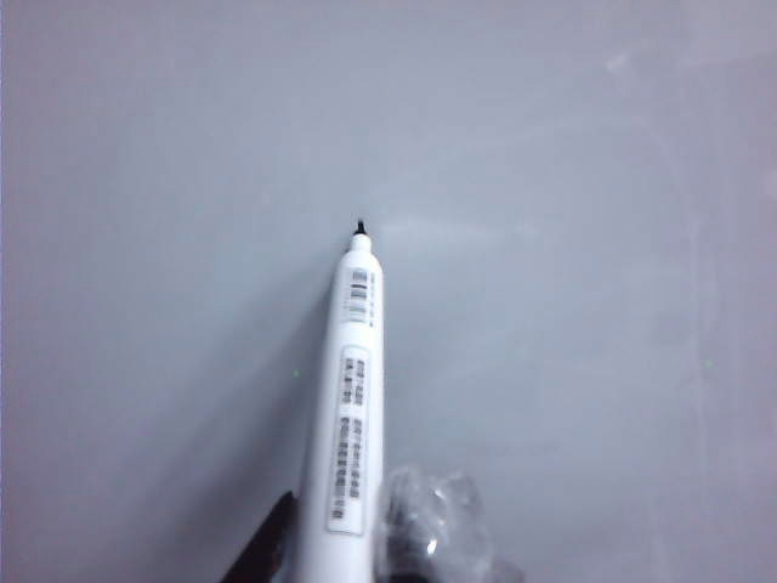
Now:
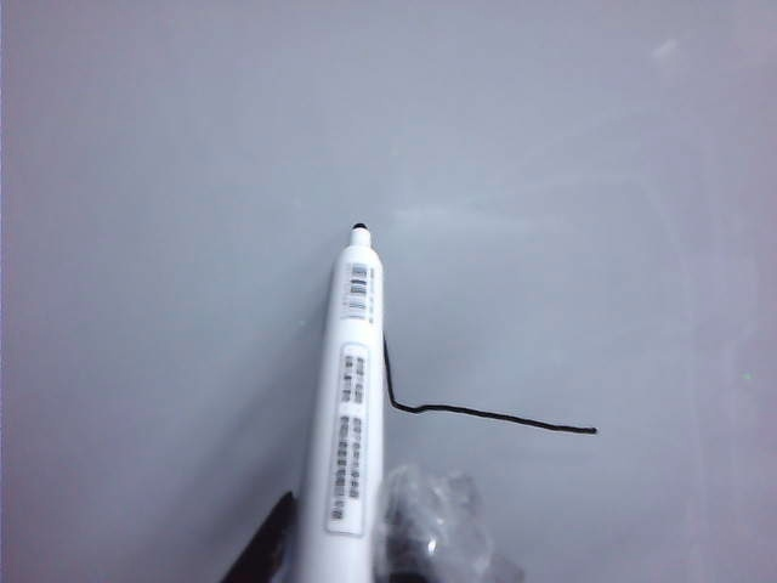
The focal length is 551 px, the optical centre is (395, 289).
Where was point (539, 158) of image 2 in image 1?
[533, 96]
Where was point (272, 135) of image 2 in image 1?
[242, 75]
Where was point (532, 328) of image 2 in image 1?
[523, 283]
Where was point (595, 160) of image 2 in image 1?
[591, 97]
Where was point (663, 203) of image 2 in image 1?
[661, 142]
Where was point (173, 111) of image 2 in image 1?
[130, 49]
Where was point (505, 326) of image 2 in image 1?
[495, 281]
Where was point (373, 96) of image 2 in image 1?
[354, 29]
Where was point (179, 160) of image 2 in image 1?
[136, 106]
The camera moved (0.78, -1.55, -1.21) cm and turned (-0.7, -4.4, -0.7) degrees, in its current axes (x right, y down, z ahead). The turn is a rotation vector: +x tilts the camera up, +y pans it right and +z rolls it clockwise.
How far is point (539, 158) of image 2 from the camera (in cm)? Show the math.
Same point in image 1: (533, 96)
Lens distortion: small
Without the rotation = (533, 96) rotated by (0.7, 4.4, 0.7) degrees = (582, 86)
Parallax in y = 86 - 158 = -72 px
Pixels from centre = 86 - 289 = -203 px
Depth = (focal length * move down - pixels from centre * move ahead) / parallax = (551 * (-1.55) - (-203) * (-1.21)) / (-72) = (-854.05 - 245.63) / (-72) = -1099.68 / (-72) = 15.3 cm
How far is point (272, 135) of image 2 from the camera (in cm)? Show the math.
Same point in image 1: (242, 75)
Lens distortion: small
Without the rotation = (242, 75) rotated by (0.7, 4.4, 0.7) degrees = (289, 70)
Parallax in y = 70 - 135 = -65 px
Pixels from centre = 70 - 289 = -219 px
Depth = (focal length * move down - pixels from centre * move ahead) / parallax = (551 * (-1.55) - (-219) * (-1.21)) / (-65) = (-854.05 - 264.99) / (-65) = -1119.04 / (-65) = 17.2 cm
